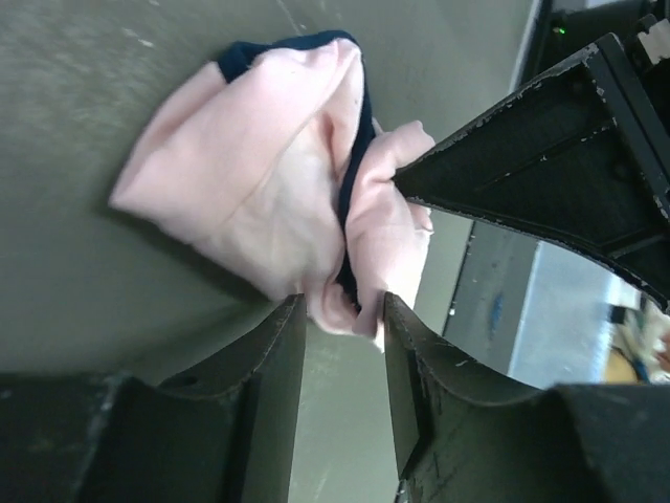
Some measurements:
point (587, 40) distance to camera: 11.5 inches
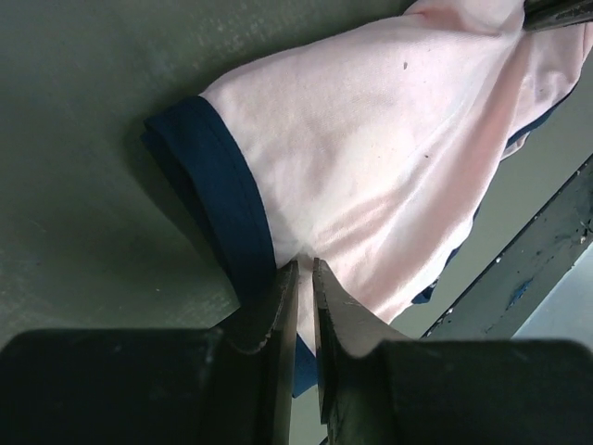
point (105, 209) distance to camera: 4.1 inches
